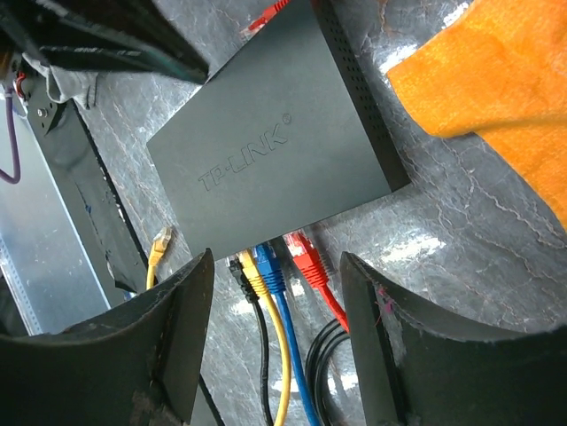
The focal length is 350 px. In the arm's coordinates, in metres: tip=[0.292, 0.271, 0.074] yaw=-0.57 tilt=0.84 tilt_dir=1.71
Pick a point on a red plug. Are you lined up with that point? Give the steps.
Red plug: pixel (308, 260)
Going straight down, the gripper lands at: (343, 225)
Gap right in the image ≈ -0.014 m
Gap up in the image ≈ -0.019 m
Image right, in the arm's axes = (cos(yaw), sin(yaw)) = (cos(-0.57), sin(-0.57)) = (0.842, -0.540)
Image up, in the arm's axes = (-sin(yaw), cos(yaw)) = (0.540, 0.842)
Move = gap right × image right + gap up × image up = -0.014 × (0.842, -0.540) + (-0.019) × (0.540, 0.842) = (-0.022, -0.008) m
Goal = tip + move = (0.292, 0.271) + (-0.022, -0.008) = (0.270, 0.263) m
Length of the move = √((-0.022)² + (-0.008)²) = 0.023 m
Lined up (within 0.02 m)? 0.023 ≥ 0.02, so no
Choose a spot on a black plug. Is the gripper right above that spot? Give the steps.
Black plug: pixel (236, 265)
Going straight down, the gripper lands at: (343, 225)
Gap right in the image ≈ -0.073 m
Gap up in the image ≈ -0.038 m
Image right, in the arm's axes = (cos(yaw), sin(yaw)) = (cos(-0.57), sin(-0.57)) = (0.842, -0.540)
Image up, in the arm's axes = (-sin(yaw), cos(yaw)) = (0.540, 0.842)
Move = gap right × image right + gap up × image up = -0.073 × (0.842, -0.540) + (-0.038) × (0.540, 0.842) = (-0.082, 0.007) m
Goal = tip + move = (0.292, 0.271) + (-0.082, 0.007) = (0.210, 0.278) m
Length of the move = √((-0.082)² + 0.007²) = 0.082 m
Lined up (within 0.02 m)? 0.082 ≥ 0.02, so no
